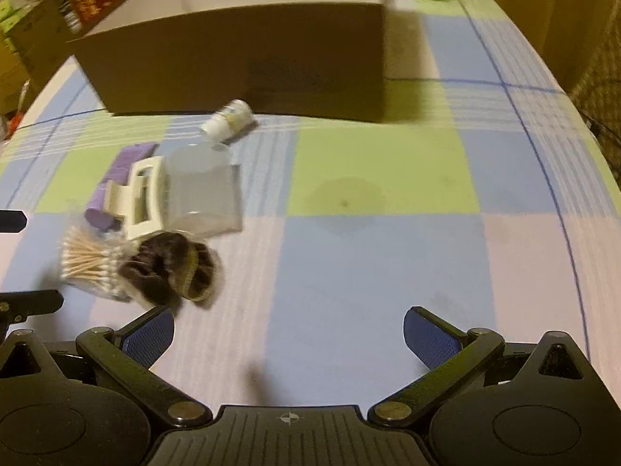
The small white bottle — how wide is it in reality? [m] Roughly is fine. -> 0.03
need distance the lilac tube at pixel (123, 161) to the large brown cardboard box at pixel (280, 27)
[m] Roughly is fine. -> 0.19
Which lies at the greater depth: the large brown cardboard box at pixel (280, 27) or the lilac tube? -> lilac tube
